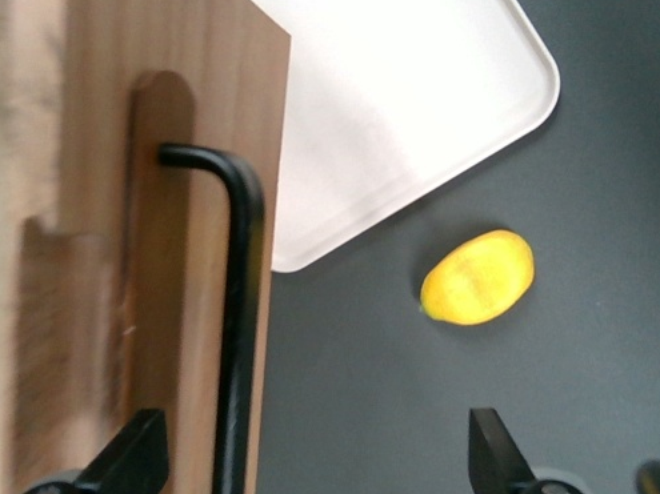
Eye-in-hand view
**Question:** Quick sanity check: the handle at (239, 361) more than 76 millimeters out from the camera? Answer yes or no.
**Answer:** yes

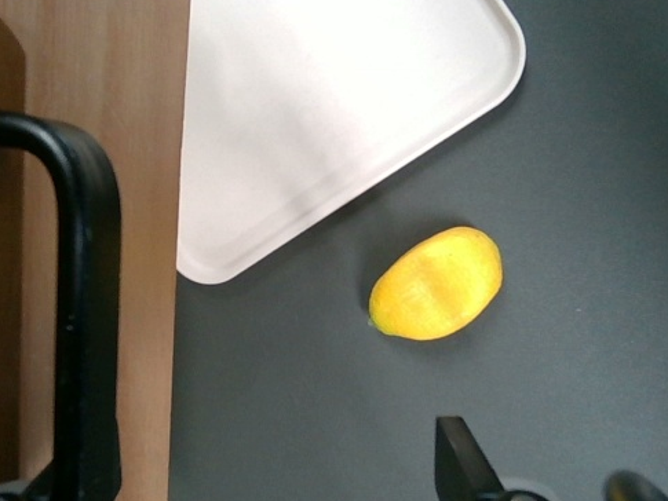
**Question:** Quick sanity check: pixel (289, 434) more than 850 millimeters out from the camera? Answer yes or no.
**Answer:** no

